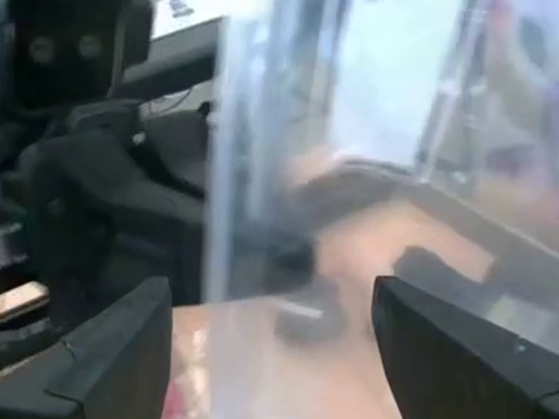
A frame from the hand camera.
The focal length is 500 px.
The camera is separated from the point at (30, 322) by 52.1 cm.
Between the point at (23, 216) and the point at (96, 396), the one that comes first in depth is the point at (96, 396).
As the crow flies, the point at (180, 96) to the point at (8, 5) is 69.6 cm.
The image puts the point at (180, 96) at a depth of 82.2 cm.
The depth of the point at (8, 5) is 14.2 cm.
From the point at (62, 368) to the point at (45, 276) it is 9.1 cm.
